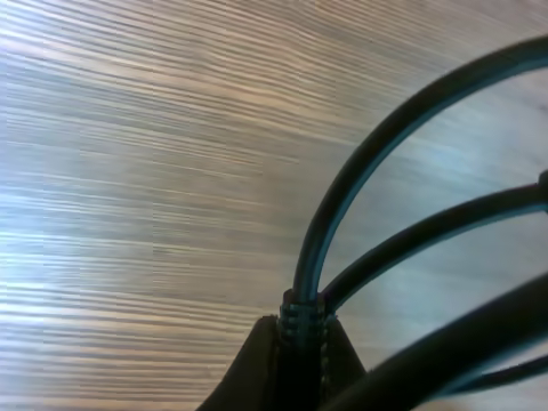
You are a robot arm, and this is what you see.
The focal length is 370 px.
What depth would a depth sensor at the camera report for the ribbed collar at (301, 317), in millimeters? Just the number.
Answer: 89
Please tell me the depth of point (133, 130) as seen from the camera. Measure in millimeters. Just the number.
Answer: 193
What's nearer the camera in this picture, point (222, 309) or point (444, 357)?
Answer: point (444, 357)
How far off is point (436, 67) from whoever took this picture, in millimeters? Just the number.
Answer: 207
Length of the straight line joining the ribbed collar at (301, 317) and point (436, 67), in millimeters? Just the number.
Answer: 181
How far into the scene is point (275, 254), counting from the camera, in millimeters? Just the number.
Answer: 239
What depth would a depth sensor at the camera report for point (320, 152), in millimeters? Just the number.
Answer: 216
